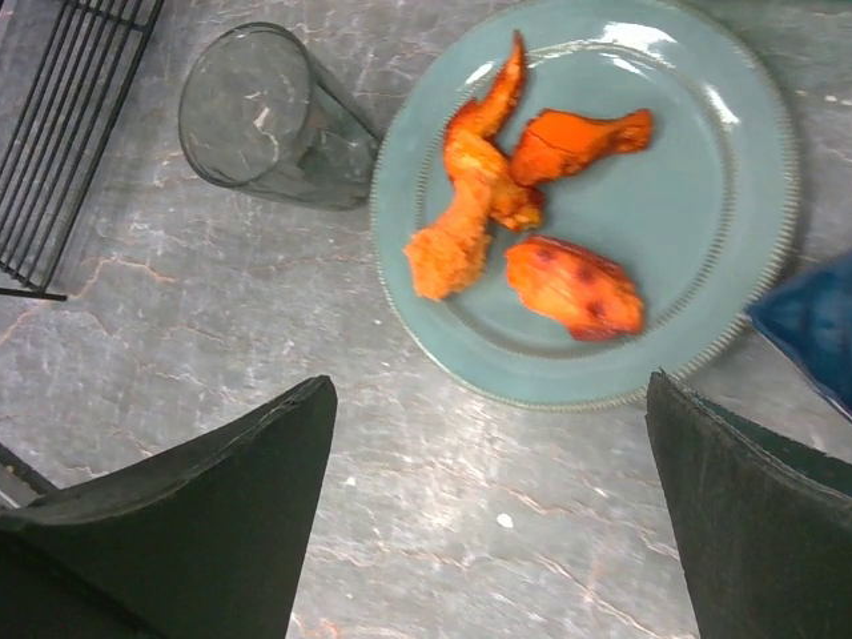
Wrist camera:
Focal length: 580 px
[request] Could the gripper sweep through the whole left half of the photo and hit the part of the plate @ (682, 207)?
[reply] No.
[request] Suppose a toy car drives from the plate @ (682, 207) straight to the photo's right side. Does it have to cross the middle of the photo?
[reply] No.
